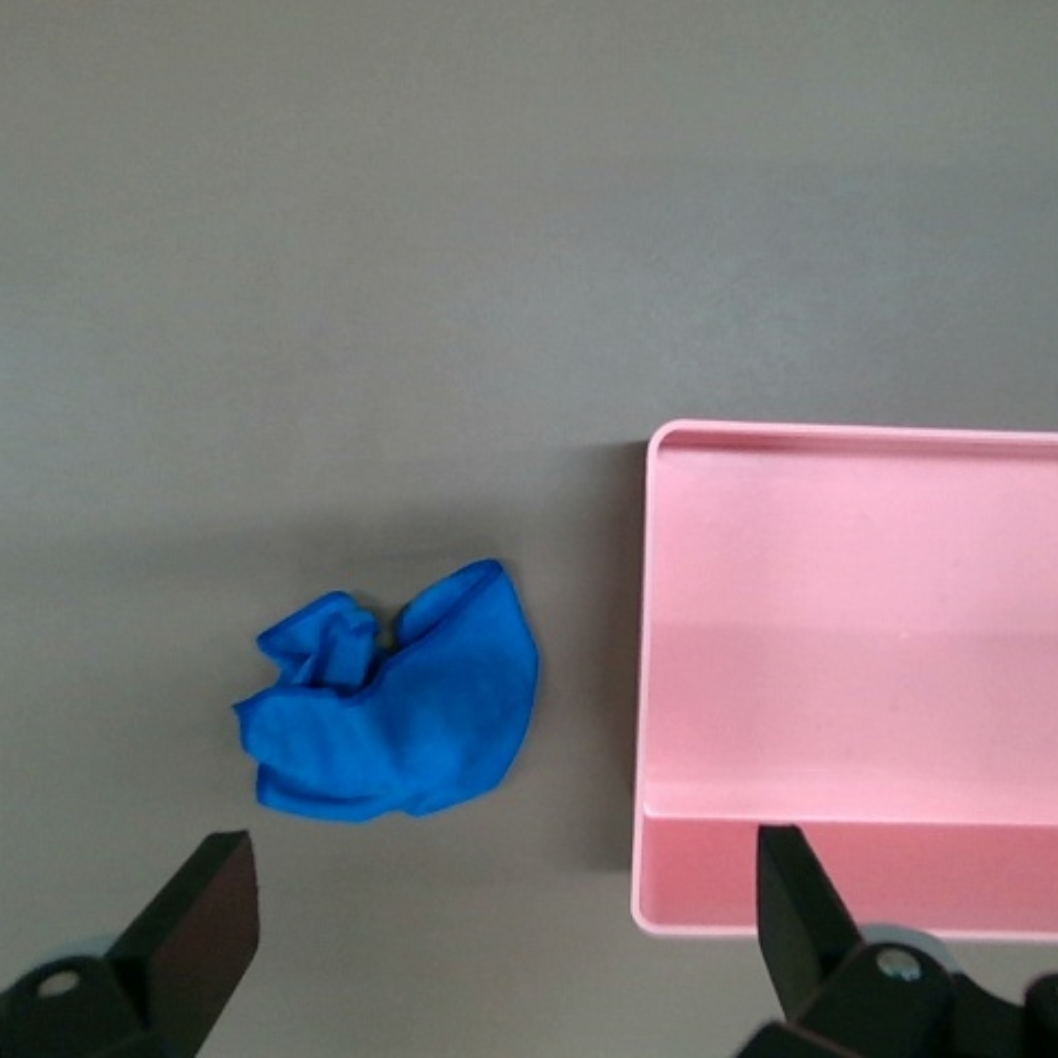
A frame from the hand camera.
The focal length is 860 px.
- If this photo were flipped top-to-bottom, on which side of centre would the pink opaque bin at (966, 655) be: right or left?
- Right
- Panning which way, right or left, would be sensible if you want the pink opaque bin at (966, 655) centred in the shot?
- Right
